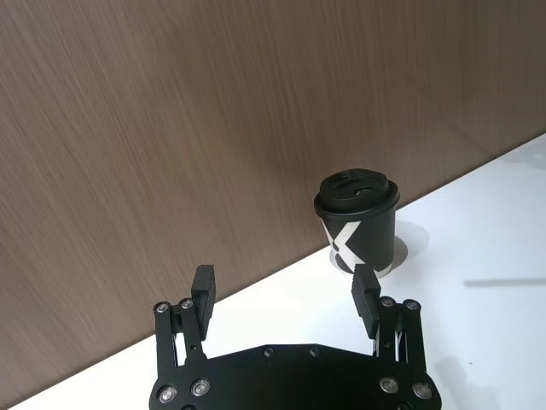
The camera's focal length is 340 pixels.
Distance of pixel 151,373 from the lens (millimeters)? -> 348
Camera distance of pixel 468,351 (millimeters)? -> 275
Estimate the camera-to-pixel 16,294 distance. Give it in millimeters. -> 324
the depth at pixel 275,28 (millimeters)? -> 353
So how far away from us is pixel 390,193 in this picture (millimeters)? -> 344
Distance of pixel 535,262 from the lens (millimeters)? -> 342
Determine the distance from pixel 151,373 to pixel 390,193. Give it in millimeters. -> 311
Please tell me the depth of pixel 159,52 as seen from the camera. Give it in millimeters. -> 314
